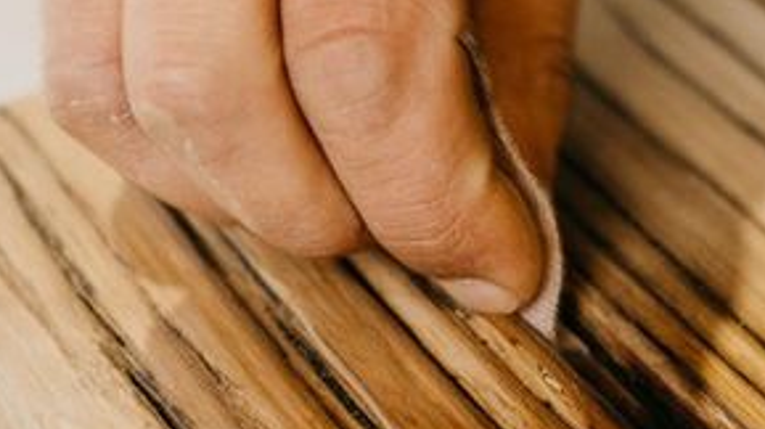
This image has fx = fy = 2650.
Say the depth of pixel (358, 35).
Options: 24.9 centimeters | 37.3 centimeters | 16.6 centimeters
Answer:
37.3 centimeters
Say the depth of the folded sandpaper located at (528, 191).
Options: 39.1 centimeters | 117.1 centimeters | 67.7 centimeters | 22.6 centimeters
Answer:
39.1 centimeters
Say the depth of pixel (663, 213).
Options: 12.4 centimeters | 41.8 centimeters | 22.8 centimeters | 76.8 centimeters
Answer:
41.8 centimeters
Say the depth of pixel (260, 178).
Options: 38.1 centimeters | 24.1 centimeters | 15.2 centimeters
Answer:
38.1 centimeters
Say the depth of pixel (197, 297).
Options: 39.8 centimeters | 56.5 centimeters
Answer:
39.8 centimeters
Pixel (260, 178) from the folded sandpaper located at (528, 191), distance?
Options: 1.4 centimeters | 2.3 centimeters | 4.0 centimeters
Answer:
4.0 centimeters
